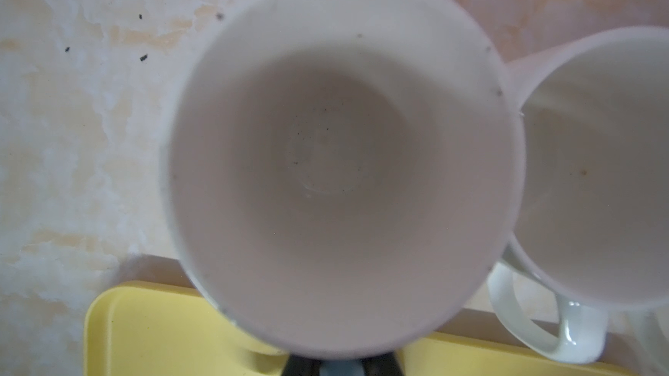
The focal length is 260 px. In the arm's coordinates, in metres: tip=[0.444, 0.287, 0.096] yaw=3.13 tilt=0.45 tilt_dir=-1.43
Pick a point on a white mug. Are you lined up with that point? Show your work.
White mug: at (614, 239)
Spot straight below the gripper: (343, 319)
Error right in the image ≈ 0.104 m
Error up in the image ≈ 0.026 m
Image right, in the arm's axes = (cos(yaw), sin(yaw)) = (cos(3.13), sin(3.13)) = (-1.000, 0.012)
Image up, in the arm's axes = (-sin(yaw), cos(yaw)) = (-0.012, -1.000)
Move = error right * image right + error up * image up = 0.104 * (-1.000, 0.012) + 0.026 * (-0.012, -1.000) = (-0.104, -0.025) m
Goal = tip + move = (0.444, 0.287) + (-0.104, -0.025) = (0.340, 0.262) m
Length of the move = sqrt((-0.104)^2 + (-0.025)^2) = 0.107 m
Lined up (within 0.02 m)? 0.107 >= 0.02, so no
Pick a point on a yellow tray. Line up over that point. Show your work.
Yellow tray: at (163, 360)
Spot straight below the gripper: (343, 319)
Error right in the image ≈ -0.138 m
Error up in the image ≈ -0.081 m
Image right, in the arm's axes = (cos(yaw), sin(yaw)) = (cos(3.13), sin(3.13)) = (-1.000, 0.012)
Image up, in the arm's axes = (-sin(yaw), cos(yaw)) = (-0.012, -1.000)
Move = error right * image right + error up * image up = -0.138 * (-1.000, 0.012) + (-0.081) * (-0.012, -1.000) = (0.139, 0.079) m
Goal = tip + move = (0.444, 0.287) + (0.139, 0.079) = (0.583, 0.366) m
Length of the move = sqrt(0.139^2 + 0.079^2) = 0.160 m
Lined up to begin with (within 0.02 m)? 0.160 >= 0.02, so no
